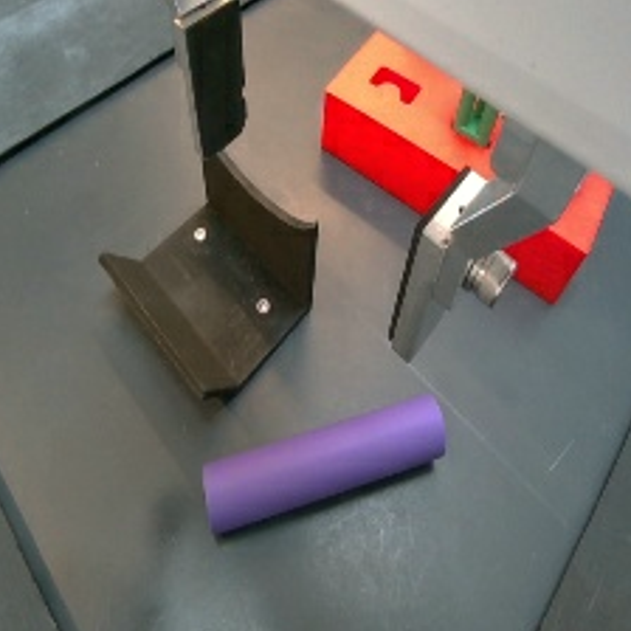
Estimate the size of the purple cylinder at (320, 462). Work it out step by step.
Real size ≈ 14.9 cm
Opposite edges: (205, 501), (443, 422)
Size in pixels = √((443 − 205)² + (501 − 422)²) = 251 px
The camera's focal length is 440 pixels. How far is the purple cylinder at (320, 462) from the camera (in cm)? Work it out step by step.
Depth = focal length × real size ÷ size in pixels = 440 × 14.9 ÷ 251 = 26.1 cm
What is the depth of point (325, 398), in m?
0.314
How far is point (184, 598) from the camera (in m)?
0.257
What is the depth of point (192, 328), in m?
0.329
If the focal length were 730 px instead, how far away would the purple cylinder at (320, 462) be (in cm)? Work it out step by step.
Depth = focal length × real size ÷ size in pixels = 730 × 14.9 ÷ 251 = 43.3 cm
